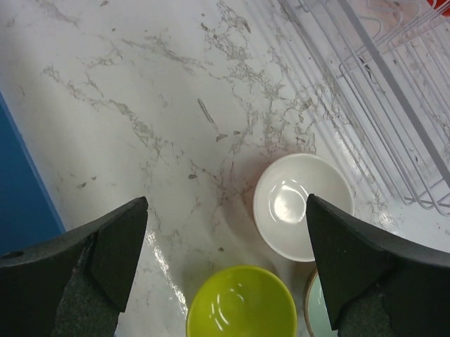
sideways offset the lime-yellow bowl at 242,301 vs gripper
Answer: right by 1.7 cm
